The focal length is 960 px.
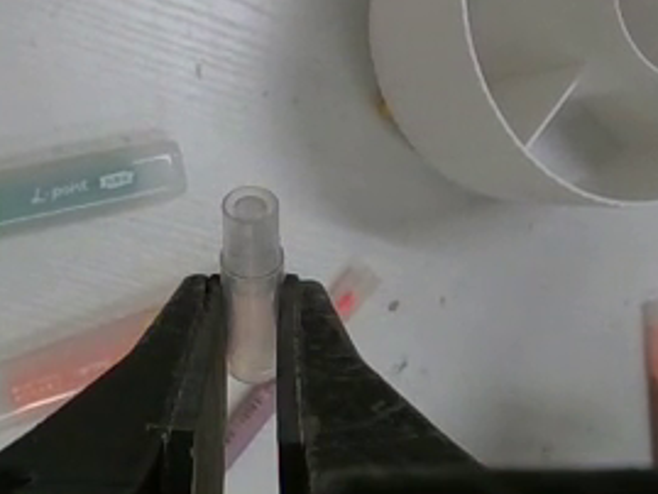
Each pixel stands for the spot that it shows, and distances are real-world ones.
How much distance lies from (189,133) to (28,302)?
8.9cm

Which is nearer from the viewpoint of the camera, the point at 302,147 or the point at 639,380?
the point at 302,147

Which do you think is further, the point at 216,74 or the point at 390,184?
the point at 390,184

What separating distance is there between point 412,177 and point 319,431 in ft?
1.102

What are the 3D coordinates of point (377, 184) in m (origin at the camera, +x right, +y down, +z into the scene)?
(0.021, -0.027, 0.411)

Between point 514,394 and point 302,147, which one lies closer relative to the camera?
point 302,147

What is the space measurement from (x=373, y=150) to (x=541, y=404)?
0.146 metres

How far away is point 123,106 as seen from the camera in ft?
1.191

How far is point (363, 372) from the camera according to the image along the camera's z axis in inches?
4.07

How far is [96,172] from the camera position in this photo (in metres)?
0.348

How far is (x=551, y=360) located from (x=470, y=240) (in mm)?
72

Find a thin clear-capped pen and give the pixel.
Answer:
(248,233)

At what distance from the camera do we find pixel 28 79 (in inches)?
13.70

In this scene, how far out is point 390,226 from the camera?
0.415m

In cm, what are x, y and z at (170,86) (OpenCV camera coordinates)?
(-6.2, -6.3, 37.1)

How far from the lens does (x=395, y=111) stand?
1.260 ft

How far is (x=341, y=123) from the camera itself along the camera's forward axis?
40.2cm

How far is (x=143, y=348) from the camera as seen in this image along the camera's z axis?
4.37 inches
